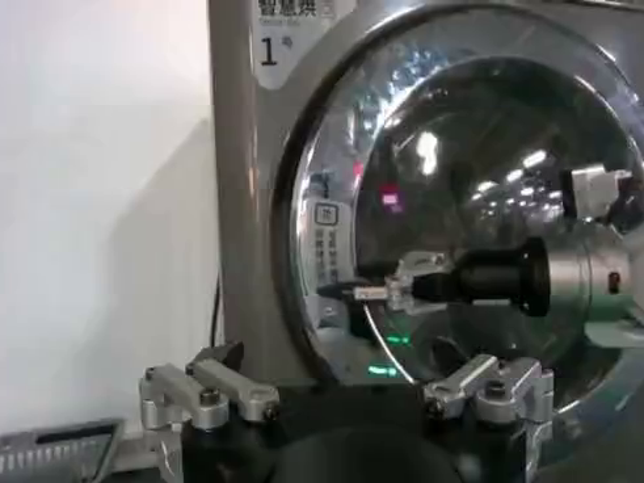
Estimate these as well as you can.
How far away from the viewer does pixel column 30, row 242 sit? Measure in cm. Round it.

104

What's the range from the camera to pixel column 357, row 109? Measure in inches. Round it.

20

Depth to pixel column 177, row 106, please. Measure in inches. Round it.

45

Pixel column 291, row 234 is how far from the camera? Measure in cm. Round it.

50

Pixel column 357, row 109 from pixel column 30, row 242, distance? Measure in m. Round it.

0.92

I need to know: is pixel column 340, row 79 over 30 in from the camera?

Nope.

